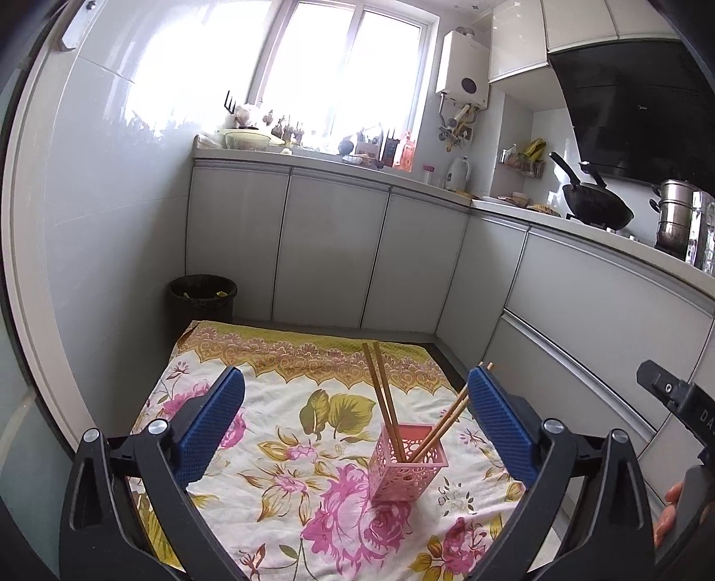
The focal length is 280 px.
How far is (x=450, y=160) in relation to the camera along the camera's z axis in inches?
61.31

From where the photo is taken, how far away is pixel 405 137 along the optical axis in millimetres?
1555

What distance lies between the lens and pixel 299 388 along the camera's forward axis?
0.49 meters

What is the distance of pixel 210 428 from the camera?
3.06 inches

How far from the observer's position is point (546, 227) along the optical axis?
2.420ft

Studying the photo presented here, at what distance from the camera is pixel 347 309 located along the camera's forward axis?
47.95 inches

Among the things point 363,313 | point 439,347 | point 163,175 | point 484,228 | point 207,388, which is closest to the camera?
point 207,388

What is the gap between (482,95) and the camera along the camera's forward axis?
129.1cm

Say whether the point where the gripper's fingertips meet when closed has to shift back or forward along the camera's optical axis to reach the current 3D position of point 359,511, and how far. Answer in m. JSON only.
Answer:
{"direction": "forward", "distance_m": 0.148}

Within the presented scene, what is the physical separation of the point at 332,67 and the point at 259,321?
5.278ft

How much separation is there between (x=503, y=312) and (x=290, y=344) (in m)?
0.76

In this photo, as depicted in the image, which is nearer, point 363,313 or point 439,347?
point 363,313

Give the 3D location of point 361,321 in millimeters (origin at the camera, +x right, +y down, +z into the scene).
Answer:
(18, 132, 1258)

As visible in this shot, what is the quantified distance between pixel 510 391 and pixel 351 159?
4.412 feet

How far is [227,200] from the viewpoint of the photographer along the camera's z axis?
930mm

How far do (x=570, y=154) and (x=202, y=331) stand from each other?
1.81 meters

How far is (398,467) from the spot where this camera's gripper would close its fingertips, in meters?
0.21

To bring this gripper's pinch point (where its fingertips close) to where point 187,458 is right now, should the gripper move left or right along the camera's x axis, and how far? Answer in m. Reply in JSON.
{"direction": "left", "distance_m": 0.051}

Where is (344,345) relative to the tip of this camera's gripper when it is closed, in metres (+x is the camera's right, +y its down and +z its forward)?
(-0.031, 0.091, 0.522)

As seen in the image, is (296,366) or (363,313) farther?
(363,313)

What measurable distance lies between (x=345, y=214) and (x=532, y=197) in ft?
3.81

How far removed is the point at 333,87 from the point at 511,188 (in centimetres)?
127.2

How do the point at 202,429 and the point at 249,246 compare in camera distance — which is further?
the point at 249,246

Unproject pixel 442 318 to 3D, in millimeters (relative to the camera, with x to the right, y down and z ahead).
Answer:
(422, 130, 1327)

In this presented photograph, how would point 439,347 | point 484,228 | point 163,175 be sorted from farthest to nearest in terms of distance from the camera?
1. point 439,347
2. point 484,228
3. point 163,175

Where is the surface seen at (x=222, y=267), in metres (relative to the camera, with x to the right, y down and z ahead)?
(-0.547, -0.102, 1.021)

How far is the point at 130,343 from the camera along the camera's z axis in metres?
0.55
